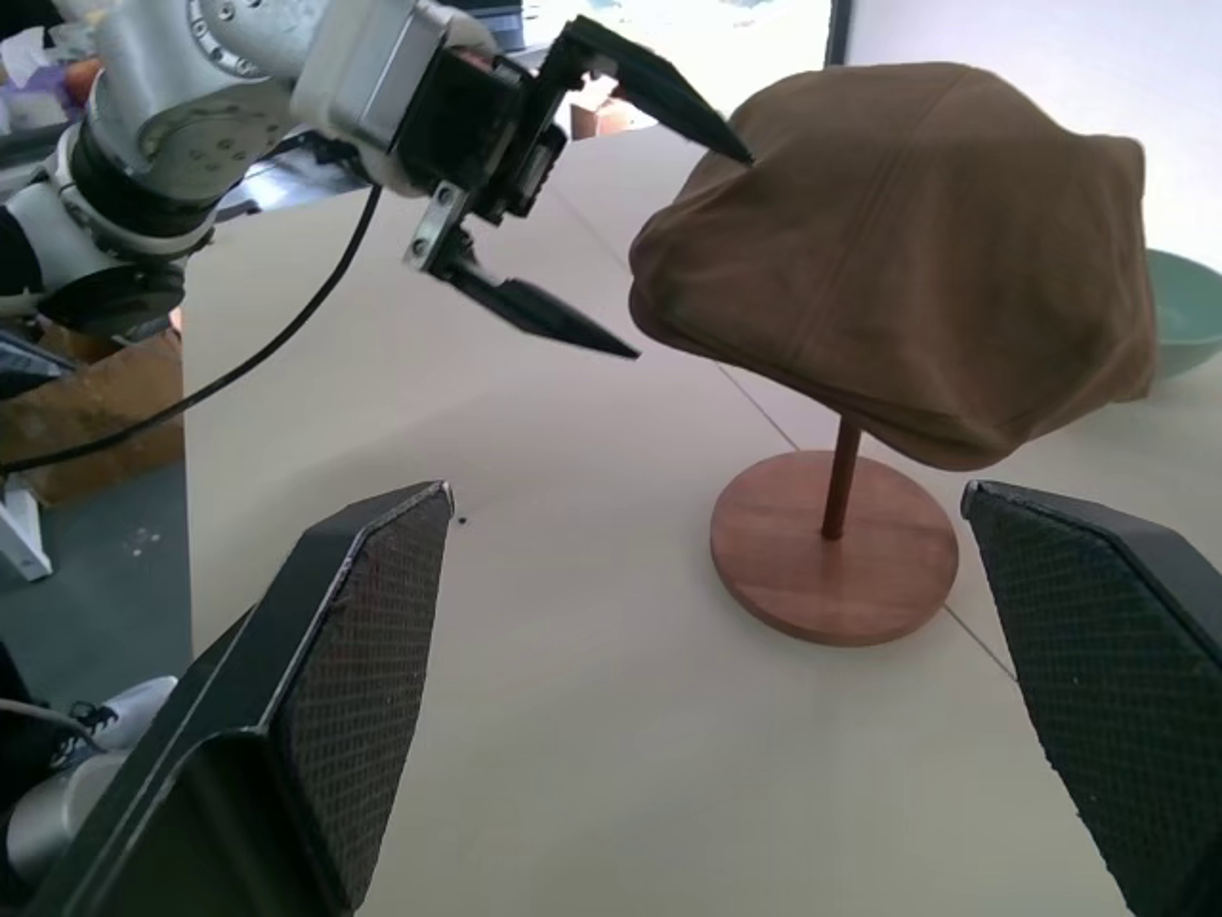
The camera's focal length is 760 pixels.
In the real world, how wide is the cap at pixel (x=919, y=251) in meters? 0.178
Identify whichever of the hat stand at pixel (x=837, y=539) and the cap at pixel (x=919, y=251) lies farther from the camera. hat stand
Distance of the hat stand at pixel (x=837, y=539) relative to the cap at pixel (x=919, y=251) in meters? 0.193
